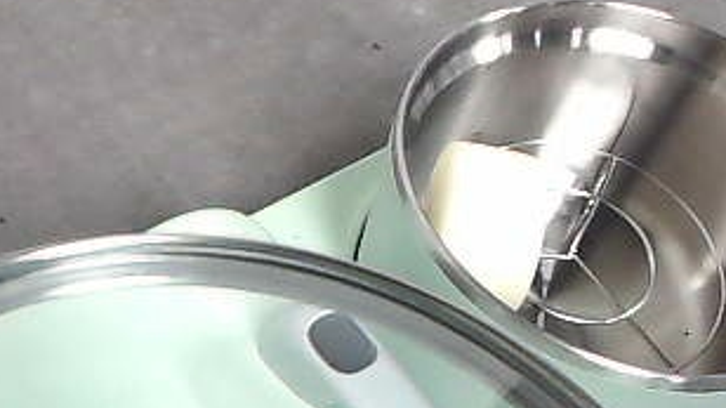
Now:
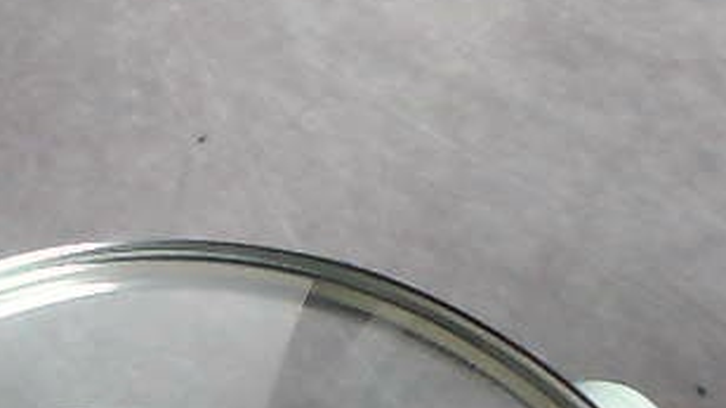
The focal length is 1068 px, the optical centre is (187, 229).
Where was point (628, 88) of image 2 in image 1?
out of view
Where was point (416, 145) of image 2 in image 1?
out of view
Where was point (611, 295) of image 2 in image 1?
out of view
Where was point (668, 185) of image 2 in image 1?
out of view
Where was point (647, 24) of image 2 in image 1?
out of view
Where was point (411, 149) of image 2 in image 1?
out of view
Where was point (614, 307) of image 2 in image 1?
out of view
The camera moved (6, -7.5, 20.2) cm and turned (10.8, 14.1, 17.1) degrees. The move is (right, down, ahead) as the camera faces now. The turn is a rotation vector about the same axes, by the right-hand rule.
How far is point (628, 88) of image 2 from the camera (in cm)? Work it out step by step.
Same point in image 1: out of view, so can't triangulate
Depth by eye ≈ 57.0 cm
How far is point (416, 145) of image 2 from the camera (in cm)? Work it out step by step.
Same point in image 1: out of view, so can't triangulate
Depth by eye ≈ 52.8 cm
